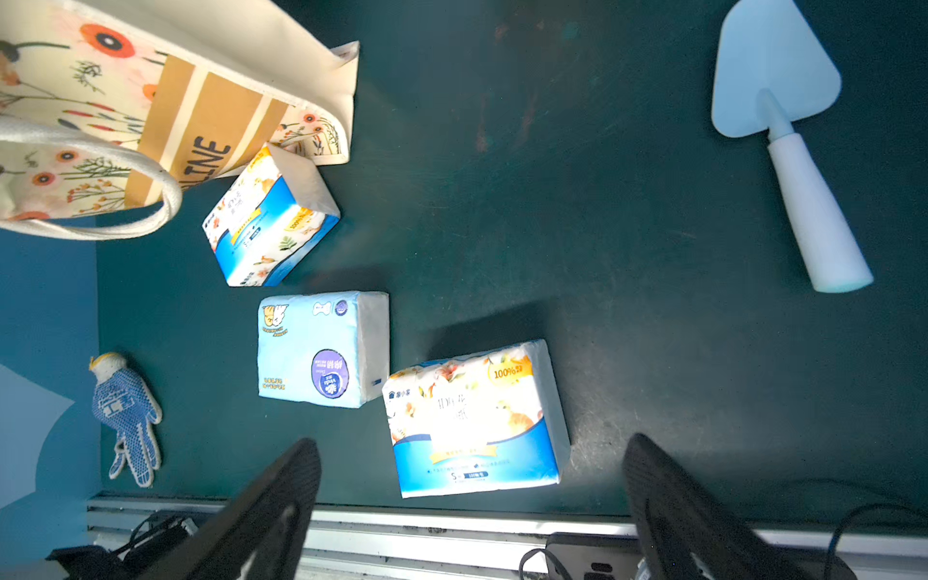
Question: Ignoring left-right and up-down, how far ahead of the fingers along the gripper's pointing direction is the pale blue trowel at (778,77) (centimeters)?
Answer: 20.6 cm

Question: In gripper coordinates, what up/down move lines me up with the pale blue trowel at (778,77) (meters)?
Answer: Up 0.102 m

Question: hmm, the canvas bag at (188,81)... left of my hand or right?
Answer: Left

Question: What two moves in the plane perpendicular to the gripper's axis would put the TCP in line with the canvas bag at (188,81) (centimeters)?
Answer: Left 24.3 cm, up 10.2 cm

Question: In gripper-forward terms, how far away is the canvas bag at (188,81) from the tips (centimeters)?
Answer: 25.7 cm

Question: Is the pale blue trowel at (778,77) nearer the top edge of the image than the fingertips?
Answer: Yes

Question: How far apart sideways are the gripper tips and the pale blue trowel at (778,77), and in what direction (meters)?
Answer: Right 0.224 m

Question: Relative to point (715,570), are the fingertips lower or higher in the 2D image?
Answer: Higher

